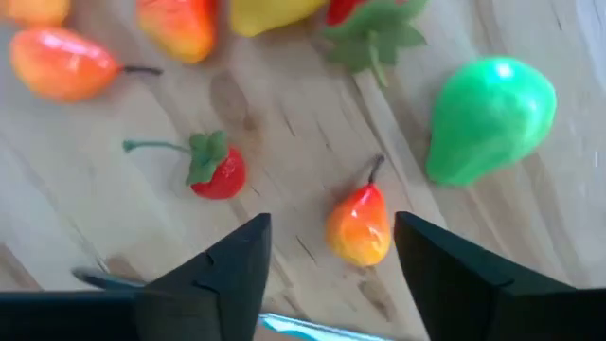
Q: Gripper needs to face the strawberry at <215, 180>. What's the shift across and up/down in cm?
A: Left 5 centimetres, up 0 centimetres
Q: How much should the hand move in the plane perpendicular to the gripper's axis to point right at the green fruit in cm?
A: Right 7 centimetres, up 4 centimetres
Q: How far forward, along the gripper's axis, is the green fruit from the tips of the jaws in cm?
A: 3 centimetres
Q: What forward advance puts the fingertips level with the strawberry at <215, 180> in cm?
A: 3 centimetres
